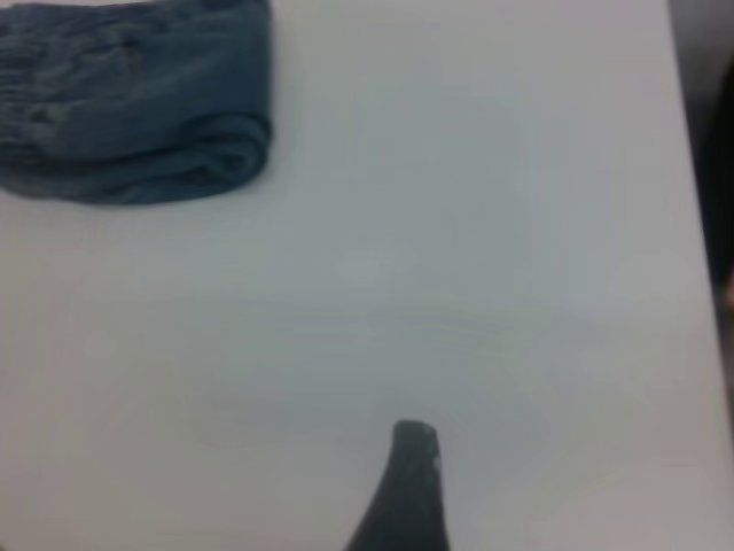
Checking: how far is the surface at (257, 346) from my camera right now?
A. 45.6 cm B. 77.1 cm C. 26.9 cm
A
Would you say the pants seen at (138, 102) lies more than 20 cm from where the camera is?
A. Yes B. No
A
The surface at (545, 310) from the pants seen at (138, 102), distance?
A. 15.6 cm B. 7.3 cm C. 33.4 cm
C
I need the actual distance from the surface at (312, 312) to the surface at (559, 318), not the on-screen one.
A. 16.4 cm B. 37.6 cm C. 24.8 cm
A
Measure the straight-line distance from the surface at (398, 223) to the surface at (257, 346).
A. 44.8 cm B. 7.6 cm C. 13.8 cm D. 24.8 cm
C
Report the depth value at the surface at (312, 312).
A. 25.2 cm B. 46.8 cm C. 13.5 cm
B
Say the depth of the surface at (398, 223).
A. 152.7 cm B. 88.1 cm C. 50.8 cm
C
